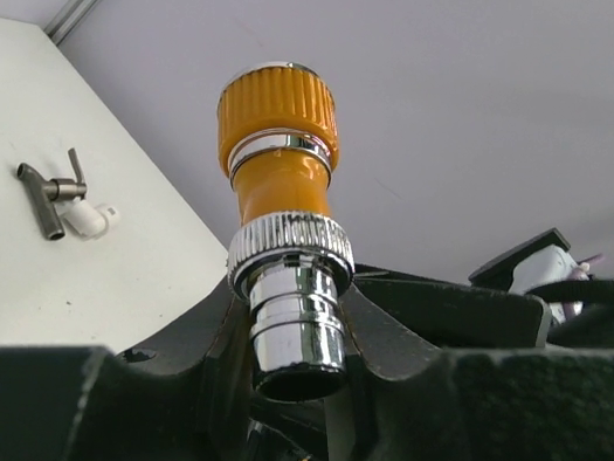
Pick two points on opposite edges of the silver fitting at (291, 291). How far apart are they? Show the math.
True size ≈ 4.0 cm
Opposite edges: (291, 211), (291, 400)
Apparent size = 400 - 211 = 189 px
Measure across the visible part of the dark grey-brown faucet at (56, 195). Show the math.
True size ≈ 6.7 cm
Opposite edges: (33, 203), (85, 187)
Apparent size = √((85 - 33)² + (203 - 187)²) = 54 px
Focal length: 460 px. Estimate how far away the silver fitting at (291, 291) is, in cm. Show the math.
Depth = focal length · true size / apparent size = 460 · 4.0 / 189 = 9.7 cm
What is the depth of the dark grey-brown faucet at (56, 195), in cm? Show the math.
Depth = focal length · true size / apparent size = 460 · 6.7 / 54 = 57.1 cm
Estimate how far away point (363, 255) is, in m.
0.871
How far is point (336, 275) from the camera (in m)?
0.105
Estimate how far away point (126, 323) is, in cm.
55.2
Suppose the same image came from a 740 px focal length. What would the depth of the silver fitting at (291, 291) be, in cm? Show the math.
Depth = focal length · true size / apparent size = 740 · 4.0 / 189 = 15.7 cm
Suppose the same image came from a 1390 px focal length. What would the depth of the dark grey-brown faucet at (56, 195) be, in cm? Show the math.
Depth = focal length · true size / apparent size = 1390 · 6.7 / 54 = 172.5 cm
